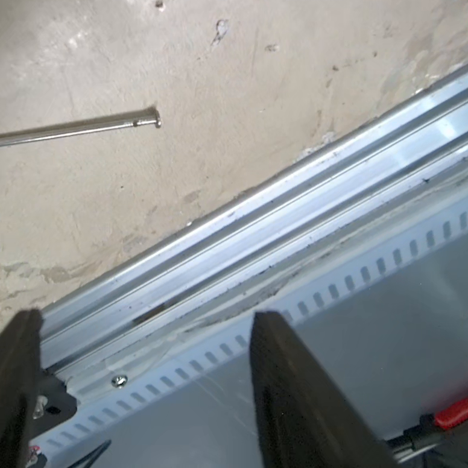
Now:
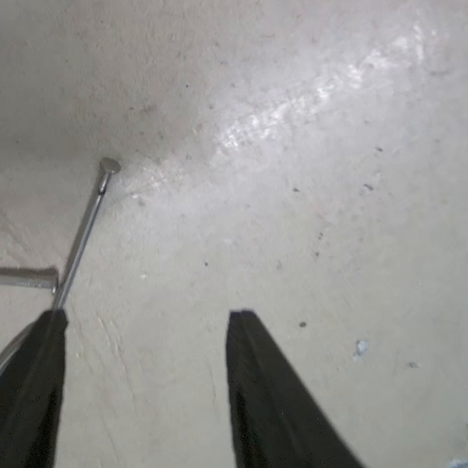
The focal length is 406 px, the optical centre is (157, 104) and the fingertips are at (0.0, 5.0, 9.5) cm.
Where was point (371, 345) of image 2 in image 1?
[231, 27]
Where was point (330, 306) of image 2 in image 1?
out of view
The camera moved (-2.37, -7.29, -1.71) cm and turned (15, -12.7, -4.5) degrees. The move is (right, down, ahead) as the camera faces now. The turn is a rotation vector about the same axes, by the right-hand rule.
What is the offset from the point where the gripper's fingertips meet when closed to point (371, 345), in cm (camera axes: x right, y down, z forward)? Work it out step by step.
In image 1: (231, 27)
Lens distortion: small, but non-square pixels can throw off triangulation
Depth ≈ 15.8 cm
Right of the camera ≈ 8.4 cm
Down from the camera ≈ 8.8 cm
From the fingertips = (right, down, depth) − fingertips = (8.4, 8.8, 15.8) − (0.0, 5.0, 9.5) = (8.4, 3.8, 6.3) cm
Is that point where the fingertips would close? no
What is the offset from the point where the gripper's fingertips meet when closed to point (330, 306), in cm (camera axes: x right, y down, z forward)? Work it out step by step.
In image 1: out of view, so can't triangulate
Depth ≈ 15.1 cm
Right of the camera ≈ 6.4 cm
Down from the camera ≈ 7.0 cm
From the fingertips = (right, down, depth) − fingertips = (6.4, 7.0, 15.1) − (0.0, 5.0, 9.5) = (6.4, 2.0, 5.6) cm
Is that point where the fingertips would close? no
